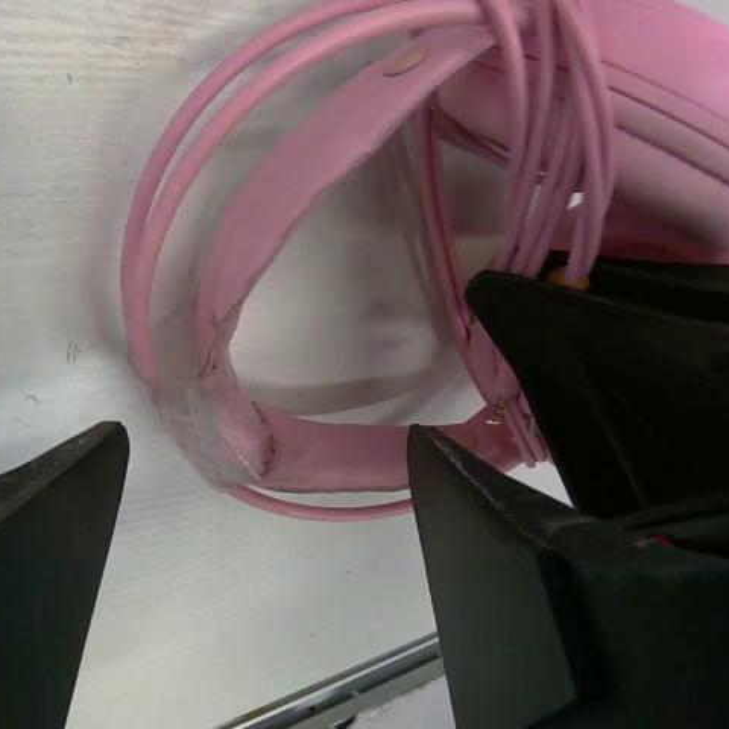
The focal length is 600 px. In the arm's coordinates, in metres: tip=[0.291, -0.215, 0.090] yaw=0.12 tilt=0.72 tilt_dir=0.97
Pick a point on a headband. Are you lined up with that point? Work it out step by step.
Headband: at (313, 152)
Where the gripper would land if it went straight down: (210, 390)
Error right in the image ≈ 0.019 m
Error up in the image ≈ 0.067 m
Image right, in the arm's axes = (cos(yaw), sin(yaw)) = (cos(0.12), sin(0.12)) = (0.993, 0.120)
Image up, in the arm's axes = (-sin(yaw), cos(yaw)) = (-0.120, 0.993)
Move = error right · image right + error up · image up = 0.019 · (0.993, 0.120) + 0.067 · (-0.120, 0.993) = (0.011, 0.069) m
Goal = tip + move = (0.291, -0.215) + (0.011, 0.069) = (0.302, -0.146) m
Length of the move = √(0.011² + 0.069²) = 0.070 m
Lined up (within 0.02 m)? 0.070 ≥ 0.02, so no
